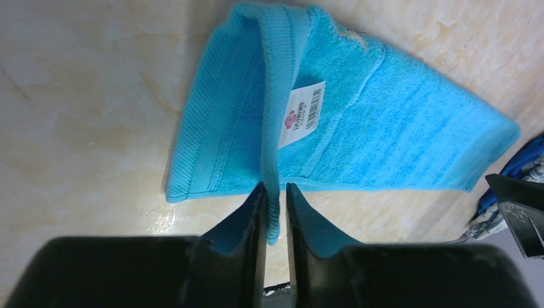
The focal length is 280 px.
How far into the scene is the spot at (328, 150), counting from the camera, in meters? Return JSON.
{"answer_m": 0.211}
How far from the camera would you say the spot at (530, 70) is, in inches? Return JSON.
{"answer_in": 13.1}
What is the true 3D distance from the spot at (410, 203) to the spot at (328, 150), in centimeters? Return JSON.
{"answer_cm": 24.9}
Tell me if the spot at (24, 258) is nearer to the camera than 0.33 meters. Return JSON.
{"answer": true}
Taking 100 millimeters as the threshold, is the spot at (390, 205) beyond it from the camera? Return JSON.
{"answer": true}
